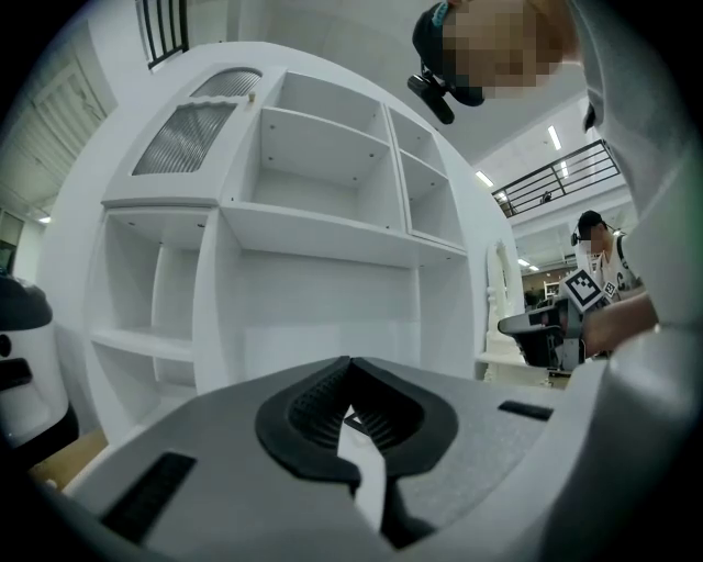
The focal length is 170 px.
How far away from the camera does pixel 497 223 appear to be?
1.34 metres

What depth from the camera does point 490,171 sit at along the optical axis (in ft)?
12.05

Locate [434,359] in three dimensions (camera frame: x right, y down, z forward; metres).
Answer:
(0.337, 0.326, 0.596)

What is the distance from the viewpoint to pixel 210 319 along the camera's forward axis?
0.773ft

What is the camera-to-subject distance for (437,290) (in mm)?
620

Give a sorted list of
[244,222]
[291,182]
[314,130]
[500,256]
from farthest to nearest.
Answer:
[500,256] → [291,182] → [314,130] → [244,222]

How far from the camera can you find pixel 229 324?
34.1 centimetres

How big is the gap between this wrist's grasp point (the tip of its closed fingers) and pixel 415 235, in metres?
0.37

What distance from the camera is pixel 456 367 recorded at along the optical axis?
50.0 cm

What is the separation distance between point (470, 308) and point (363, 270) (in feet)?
1.33

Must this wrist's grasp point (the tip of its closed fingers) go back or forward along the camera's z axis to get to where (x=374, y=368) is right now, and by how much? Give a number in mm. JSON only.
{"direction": "back", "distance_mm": 19}

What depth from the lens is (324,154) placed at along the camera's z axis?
1.521 ft

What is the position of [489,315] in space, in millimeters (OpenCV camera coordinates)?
(959, 253, 949)

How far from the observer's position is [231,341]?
0.35 metres

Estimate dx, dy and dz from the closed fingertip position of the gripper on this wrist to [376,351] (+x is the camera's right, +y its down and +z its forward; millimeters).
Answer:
(85, 221, 485)

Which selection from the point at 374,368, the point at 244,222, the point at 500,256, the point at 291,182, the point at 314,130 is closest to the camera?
the point at 374,368

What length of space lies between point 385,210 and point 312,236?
0.23 metres

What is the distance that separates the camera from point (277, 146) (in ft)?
1.35

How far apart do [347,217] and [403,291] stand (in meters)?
0.38

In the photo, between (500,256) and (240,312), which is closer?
(240,312)

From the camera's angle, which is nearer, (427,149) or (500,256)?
(427,149)

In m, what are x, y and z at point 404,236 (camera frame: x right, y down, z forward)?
(0.130, -0.104, 0.387)

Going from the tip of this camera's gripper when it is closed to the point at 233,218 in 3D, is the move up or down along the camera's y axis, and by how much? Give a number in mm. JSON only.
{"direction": "up", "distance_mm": 171}

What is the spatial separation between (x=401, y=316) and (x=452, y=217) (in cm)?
43.9

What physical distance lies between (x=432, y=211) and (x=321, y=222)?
0.54 m

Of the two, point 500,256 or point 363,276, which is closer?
point 363,276

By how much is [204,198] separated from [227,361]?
34.6 cm
